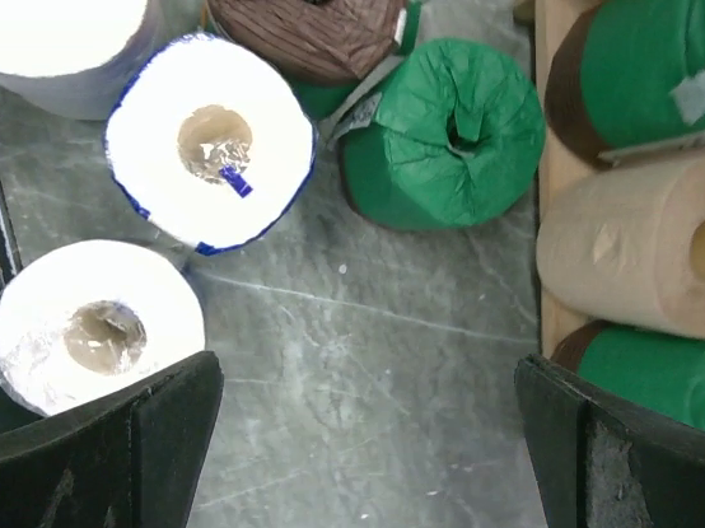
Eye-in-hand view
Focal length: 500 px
> I need the green roll at pixel (442, 146) at the plain white roll at pixel (65, 54). Do I move it left or right in the picture?
Left
> Should the plain white roll at pixel (65, 54) go down or up in the frame in order to reach the green roll at pixel (442, 146)?
Down
